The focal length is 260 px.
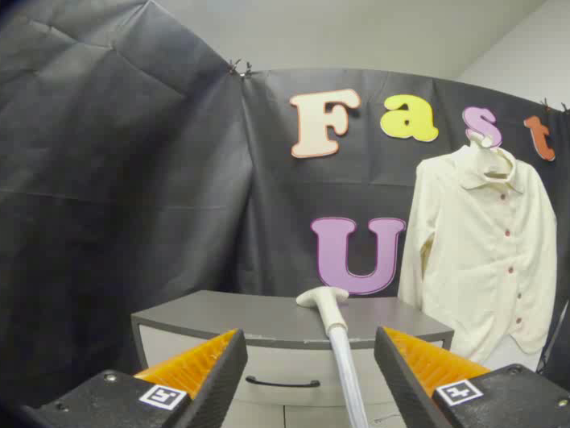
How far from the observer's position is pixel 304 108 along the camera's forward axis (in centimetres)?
95.4

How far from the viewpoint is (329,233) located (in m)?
0.885

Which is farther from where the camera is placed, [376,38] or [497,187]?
[376,38]

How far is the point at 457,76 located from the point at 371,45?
1.083 metres

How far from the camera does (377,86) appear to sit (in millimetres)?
942

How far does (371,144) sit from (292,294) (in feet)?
2.215

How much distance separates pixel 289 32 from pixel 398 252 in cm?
216.4

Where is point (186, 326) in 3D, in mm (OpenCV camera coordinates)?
(-160, 198, 357)

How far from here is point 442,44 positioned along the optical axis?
5.312 feet

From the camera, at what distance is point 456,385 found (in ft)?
0.198

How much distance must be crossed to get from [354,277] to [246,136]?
27.58 inches

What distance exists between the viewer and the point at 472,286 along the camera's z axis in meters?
0.429

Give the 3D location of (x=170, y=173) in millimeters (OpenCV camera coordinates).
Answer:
(-315, -126, 667)

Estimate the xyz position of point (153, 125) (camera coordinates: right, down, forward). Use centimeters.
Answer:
(-34.9, -26.3, 59.2)

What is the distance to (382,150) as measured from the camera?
88.3 cm

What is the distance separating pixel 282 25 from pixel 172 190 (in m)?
1.996

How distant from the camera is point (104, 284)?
18.86 inches

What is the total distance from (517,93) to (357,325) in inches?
88.78

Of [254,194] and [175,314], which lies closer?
[175,314]

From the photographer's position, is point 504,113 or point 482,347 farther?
point 504,113

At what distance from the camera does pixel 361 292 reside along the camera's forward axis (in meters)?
0.853

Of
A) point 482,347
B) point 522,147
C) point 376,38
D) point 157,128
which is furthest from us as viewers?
point 376,38

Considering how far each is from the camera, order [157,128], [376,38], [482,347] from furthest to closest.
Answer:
[376,38], [157,128], [482,347]
